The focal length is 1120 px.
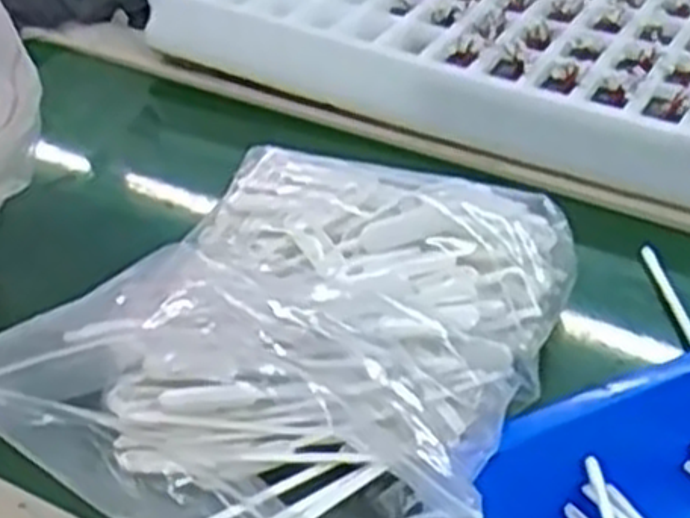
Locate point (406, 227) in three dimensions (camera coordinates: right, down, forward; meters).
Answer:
(0.029, -0.015, 0.541)

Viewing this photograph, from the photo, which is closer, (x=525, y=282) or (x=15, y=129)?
(x=15, y=129)

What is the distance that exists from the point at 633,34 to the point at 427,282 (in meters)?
0.33

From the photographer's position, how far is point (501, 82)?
2.340ft

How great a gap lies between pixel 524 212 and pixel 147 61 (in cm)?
36.1

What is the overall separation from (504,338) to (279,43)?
1.156 ft

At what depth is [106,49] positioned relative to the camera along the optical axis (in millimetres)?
825

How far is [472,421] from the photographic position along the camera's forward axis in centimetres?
48.2

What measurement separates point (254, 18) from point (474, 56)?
15.8 centimetres

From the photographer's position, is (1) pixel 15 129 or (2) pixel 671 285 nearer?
(1) pixel 15 129

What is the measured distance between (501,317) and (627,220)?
0.18 meters

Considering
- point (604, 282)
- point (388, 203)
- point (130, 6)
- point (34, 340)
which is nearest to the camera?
point (34, 340)

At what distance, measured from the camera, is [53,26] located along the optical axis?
857 mm

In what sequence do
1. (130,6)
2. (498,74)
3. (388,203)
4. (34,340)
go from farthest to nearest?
(130,6) → (498,74) → (388,203) → (34,340)

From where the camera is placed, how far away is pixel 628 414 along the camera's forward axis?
1.600ft

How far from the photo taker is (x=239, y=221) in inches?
22.32

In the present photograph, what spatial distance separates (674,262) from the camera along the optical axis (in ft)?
2.10

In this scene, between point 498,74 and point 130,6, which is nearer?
point 498,74

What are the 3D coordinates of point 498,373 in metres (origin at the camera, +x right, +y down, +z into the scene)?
(0.067, 0.050, 0.492)

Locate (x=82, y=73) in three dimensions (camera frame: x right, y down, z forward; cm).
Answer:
(-20.6, -14.6, 88.3)

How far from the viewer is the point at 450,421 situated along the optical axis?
479mm

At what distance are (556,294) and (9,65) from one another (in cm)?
27.3

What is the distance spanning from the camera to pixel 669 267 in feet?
2.10
